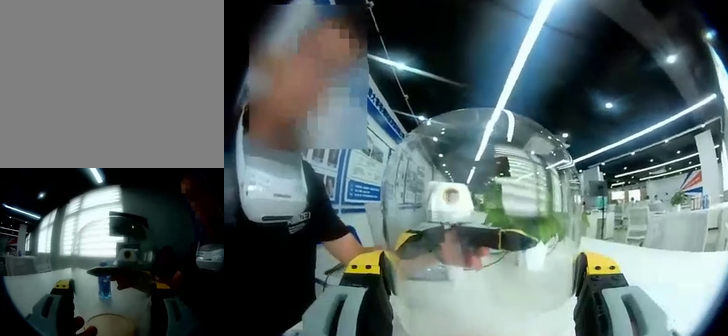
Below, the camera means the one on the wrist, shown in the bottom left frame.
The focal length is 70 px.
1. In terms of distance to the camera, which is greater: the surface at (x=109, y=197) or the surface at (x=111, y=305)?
the surface at (x=109, y=197)
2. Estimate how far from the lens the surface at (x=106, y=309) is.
0.26m
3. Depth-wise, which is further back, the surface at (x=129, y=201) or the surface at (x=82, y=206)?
the surface at (x=82, y=206)
